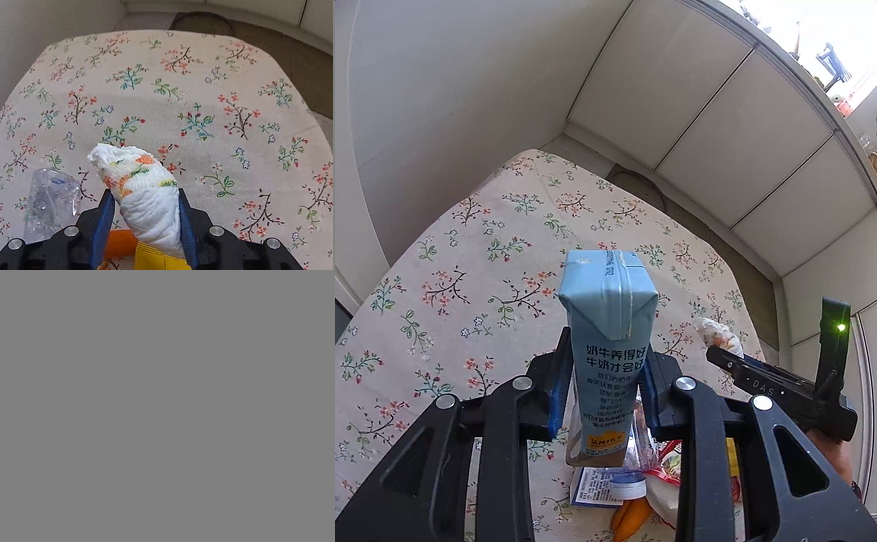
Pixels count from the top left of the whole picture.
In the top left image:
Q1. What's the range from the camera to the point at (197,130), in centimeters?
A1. 21.0 centimeters.

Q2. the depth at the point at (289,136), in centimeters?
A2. 20.0 centimeters.

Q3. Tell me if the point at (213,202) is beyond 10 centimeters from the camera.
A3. Yes.

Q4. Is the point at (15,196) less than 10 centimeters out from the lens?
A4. No.

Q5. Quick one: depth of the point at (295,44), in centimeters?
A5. 63.6 centimeters.

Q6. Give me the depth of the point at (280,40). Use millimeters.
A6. 649 millimeters.

